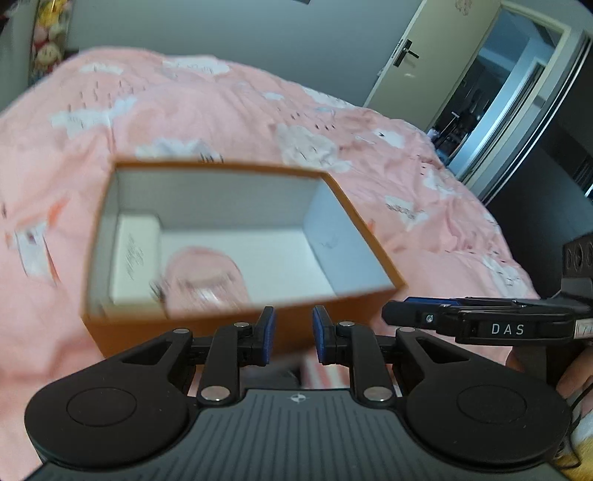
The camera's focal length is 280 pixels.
Input: So how much further back is the door at 415,67 than the white case at 130,255, then?
a) 1.453 meters b) 0.684 meters
Output: a
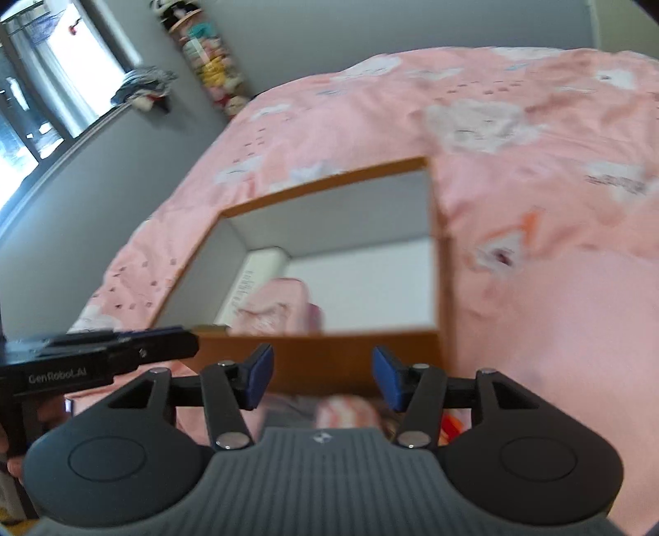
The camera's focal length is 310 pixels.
Input: So how much further back is pixel 314,111 than the pink patterned bedspread at 536,165, then?
a) 0.122 meters b) 0.234 meters
Output: b
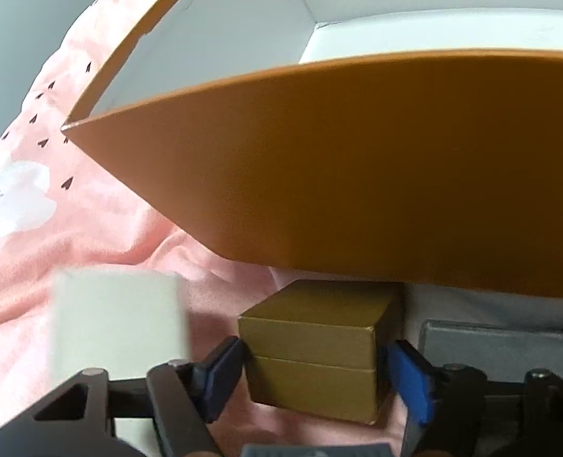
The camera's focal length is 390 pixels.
Input: So how much further back is pixel 242,36 than the small gold box at 321,347, then?
a) 0.089 meters b) 0.167 meters
Output: a
